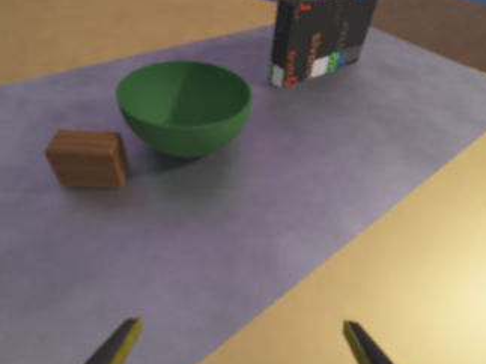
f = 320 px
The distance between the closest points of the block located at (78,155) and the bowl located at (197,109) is 0.3 in.
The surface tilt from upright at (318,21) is 0°.
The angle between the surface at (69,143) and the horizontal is 2°.
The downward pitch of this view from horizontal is 43°.
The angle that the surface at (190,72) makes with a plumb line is 8°.
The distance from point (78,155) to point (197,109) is 4.1 in.
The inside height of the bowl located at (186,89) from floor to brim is 1.4 in.
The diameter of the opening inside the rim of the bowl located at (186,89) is 3.3 in.
